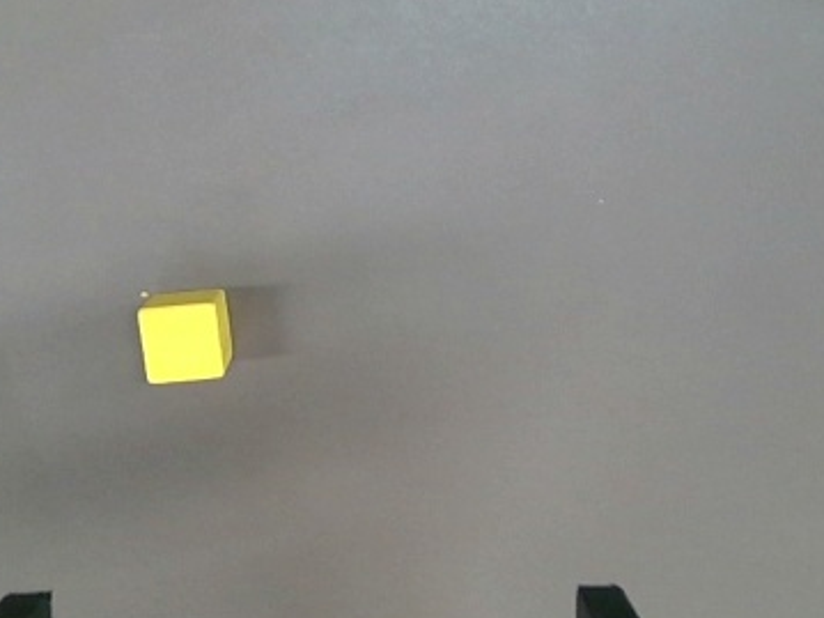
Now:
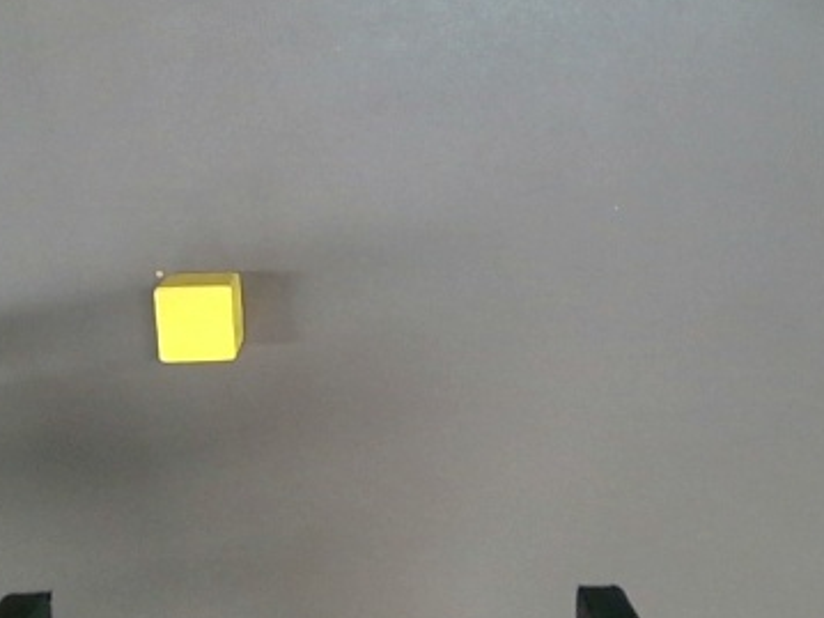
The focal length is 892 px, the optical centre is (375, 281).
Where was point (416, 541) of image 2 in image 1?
[420, 548]
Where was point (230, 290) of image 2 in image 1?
[215, 307]
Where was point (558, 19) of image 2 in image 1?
[530, 13]
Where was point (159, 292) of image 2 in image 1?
[143, 314]
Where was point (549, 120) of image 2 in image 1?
[527, 116]
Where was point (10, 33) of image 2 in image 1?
out of view
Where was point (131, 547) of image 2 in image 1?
[133, 571]
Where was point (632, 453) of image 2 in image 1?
[633, 448]
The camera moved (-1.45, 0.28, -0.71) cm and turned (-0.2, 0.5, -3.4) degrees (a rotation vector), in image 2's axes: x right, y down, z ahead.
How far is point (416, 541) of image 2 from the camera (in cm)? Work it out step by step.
In image 1: (420, 548)
Lens distortion: small
Without the rotation = (420, 548) rotated by (0.2, -0.5, 3.4) degrees = (396, 546)
Parallax in x = 396 − 416 = -20 px
Pixels from centre = 396 − 375 = 21 px
Depth = (focal length × move right − pixels from centre × move ahead) ÷ parallax = (892 × (-1.45) − 21 × (-0.71)) ÷ (-20) = (-1293.4 − (-14.91)) ÷ (-20) = -1278.49 ÷ (-20) = 63.9 cm
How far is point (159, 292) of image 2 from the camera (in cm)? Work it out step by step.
In image 1: (143, 314)
Lens distortion: small
Without the rotation = (143, 314) rotated by (0.2, -0.5, 3.4) degrees = (133, 297)
Parallax in x = 133 − 159 = -26 px
Pixels from centre = 133 − 375 = -242 px
Depth = (focal length × move right − pixels from centre × move ahead) ÷ parallax = (892 × (-1.45) − (-242) × (-0.71)) ÷ (-26) = (-1293.4 − 171.82) ÷ (-26) = -1465.22 ÷ (-26) = 56.4 cm
